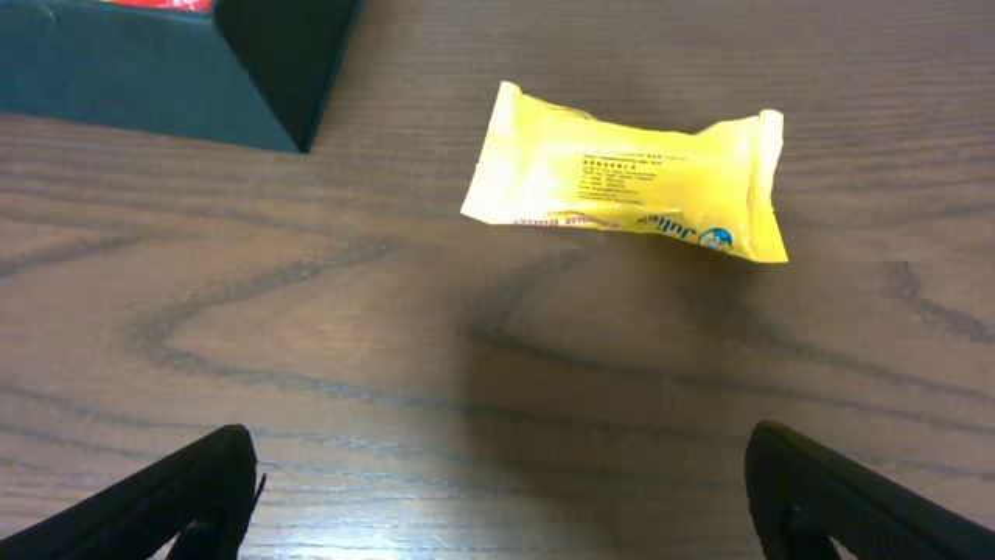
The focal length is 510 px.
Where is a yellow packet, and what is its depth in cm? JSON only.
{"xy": [576, 171], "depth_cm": 20.3}
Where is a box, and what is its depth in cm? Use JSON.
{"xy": [215, 72], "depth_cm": 18.8}
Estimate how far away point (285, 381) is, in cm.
19.9
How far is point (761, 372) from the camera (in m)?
0.197
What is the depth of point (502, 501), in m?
0.183
